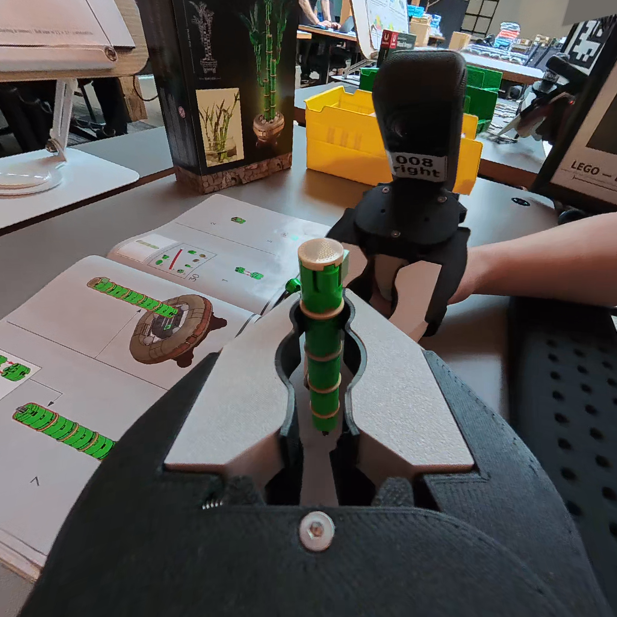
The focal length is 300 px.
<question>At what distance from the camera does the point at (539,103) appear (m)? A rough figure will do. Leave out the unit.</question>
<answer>0.72</answer>
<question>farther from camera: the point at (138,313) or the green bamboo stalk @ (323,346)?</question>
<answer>point at (138,313)</answer>
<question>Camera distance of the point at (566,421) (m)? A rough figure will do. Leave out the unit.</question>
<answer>0.21</answer>
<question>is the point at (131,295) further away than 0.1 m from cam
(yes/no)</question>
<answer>Yes</answer>
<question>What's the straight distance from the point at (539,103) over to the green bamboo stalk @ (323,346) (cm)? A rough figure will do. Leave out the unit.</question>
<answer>95</answer>
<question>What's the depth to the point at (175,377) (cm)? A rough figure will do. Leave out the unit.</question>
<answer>22</answer>
